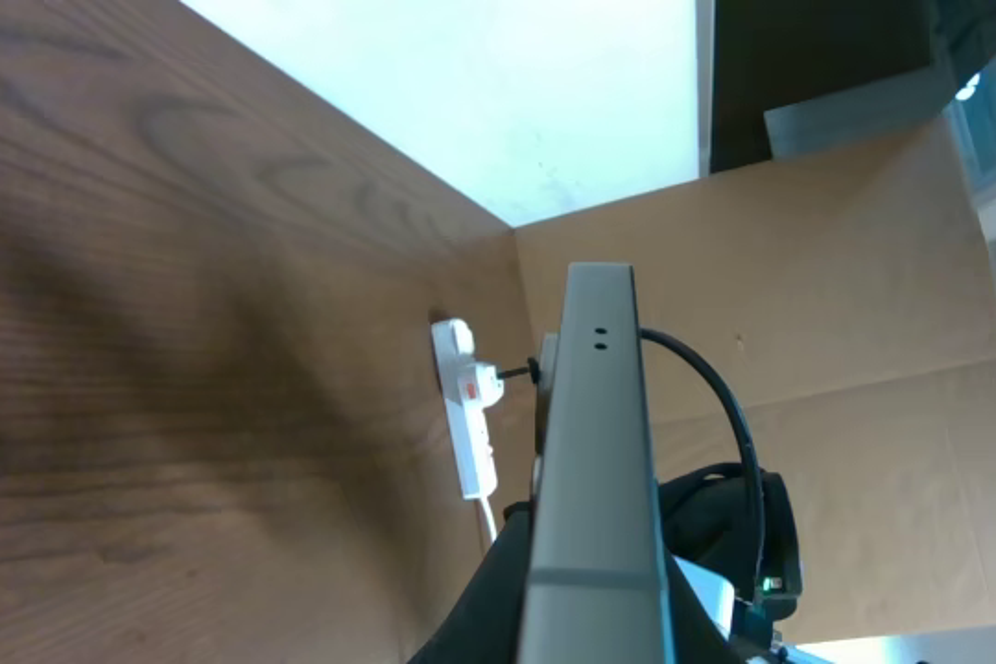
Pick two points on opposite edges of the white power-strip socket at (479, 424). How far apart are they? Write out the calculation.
Real span ≈ 20.2 cm
Opposite edges: (459, 319), (492, 490)
Span in the image = √((492 - 459)² + (490 - 319)²) = 174 px
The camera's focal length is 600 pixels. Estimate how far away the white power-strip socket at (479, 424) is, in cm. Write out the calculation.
Depth = focal length × real span / span in the image = 600 × 20.2 / 174 = 69.7 cm
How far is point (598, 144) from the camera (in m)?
0.809
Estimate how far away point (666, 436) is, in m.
1.023
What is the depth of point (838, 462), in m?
0.979
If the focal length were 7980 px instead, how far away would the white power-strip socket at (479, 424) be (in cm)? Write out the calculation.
Depth = focal length × real span / span in the image = 7980 × 20.2 / 174 = 926.4 cm
